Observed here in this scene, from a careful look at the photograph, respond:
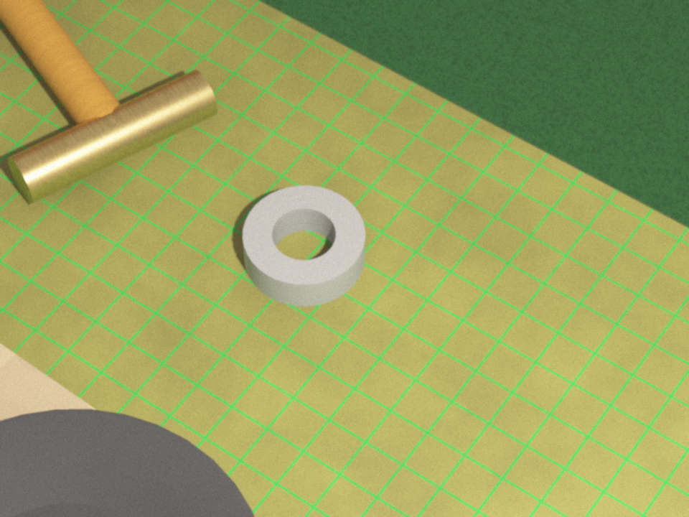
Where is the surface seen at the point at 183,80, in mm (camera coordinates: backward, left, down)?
(-965, 85, -94)

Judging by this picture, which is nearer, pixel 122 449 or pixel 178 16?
pixel 122 449

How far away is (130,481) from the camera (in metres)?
0.845

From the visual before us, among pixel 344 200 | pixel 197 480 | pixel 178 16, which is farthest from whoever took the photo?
pixel 178 16

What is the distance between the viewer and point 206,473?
0.837m

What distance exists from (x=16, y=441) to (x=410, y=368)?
192 millimetres

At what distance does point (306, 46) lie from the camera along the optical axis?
1.015m

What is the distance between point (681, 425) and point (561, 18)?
103.4 centimetres

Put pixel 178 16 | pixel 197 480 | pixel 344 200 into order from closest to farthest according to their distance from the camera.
pixel 197 480 < pixel 344 200 < pixel 178 16

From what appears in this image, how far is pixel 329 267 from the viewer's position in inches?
35.61

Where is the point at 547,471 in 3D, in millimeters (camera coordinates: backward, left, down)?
(-860, -95, 100)

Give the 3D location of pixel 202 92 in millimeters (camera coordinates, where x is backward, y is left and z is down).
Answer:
(-963, 75, -87)

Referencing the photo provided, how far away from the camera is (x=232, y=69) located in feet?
3.296

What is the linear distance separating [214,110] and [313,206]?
0.087 m

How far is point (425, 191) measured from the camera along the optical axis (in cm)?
95.6

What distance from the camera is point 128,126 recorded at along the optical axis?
3.115ft

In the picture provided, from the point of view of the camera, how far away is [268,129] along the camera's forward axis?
98.0 centimetres

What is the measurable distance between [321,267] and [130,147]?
0.417 feet

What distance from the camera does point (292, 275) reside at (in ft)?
2.958

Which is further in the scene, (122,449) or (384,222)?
(384,222)

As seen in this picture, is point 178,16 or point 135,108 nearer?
point 135,108

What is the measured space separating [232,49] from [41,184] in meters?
0.144

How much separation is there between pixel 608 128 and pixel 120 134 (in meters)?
0.906
